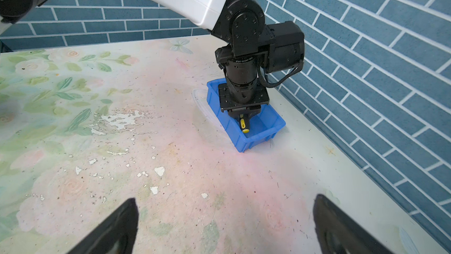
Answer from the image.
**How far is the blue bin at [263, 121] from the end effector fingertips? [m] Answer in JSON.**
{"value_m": 0.42}

